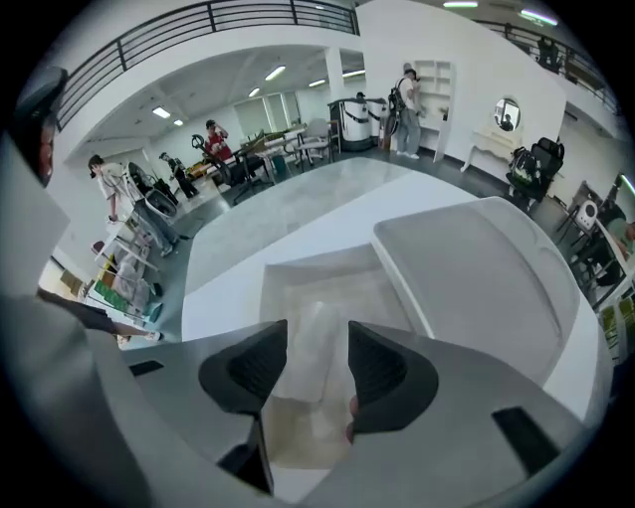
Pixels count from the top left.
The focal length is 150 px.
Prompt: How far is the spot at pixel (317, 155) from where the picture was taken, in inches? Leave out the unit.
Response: 95.9

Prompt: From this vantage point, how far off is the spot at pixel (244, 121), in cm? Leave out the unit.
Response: 457.9

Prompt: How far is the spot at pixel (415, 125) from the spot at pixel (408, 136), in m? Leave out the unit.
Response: 0.261

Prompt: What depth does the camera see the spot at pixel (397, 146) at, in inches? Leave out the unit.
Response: 84.9

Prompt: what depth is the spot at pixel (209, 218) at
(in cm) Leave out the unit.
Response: 175.7

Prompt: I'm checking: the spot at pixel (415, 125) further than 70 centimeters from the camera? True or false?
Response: True

